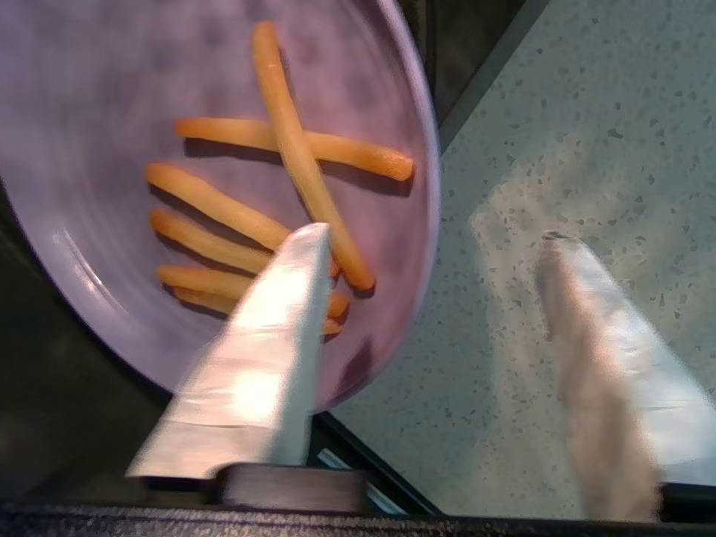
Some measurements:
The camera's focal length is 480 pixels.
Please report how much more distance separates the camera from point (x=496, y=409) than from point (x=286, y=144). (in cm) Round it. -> 10 cm
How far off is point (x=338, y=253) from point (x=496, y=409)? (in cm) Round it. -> 14 cm
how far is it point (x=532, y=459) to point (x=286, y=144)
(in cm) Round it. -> 20 cm
